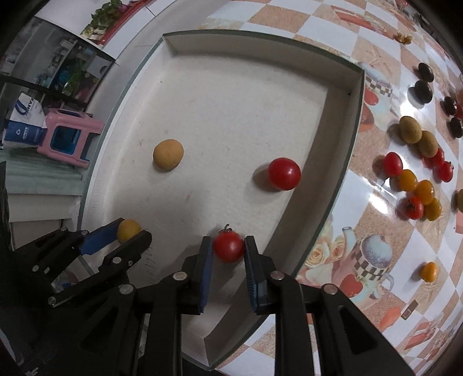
* **the tan round fruit at <168, 154> measured width:** 0.028 meters.
* **the red tomato width (real):** 0.022 meters.
* **straight-line distance the red tomato at <284, 173> to the tan round fruit at <168, 154>:** 0.086 meters.
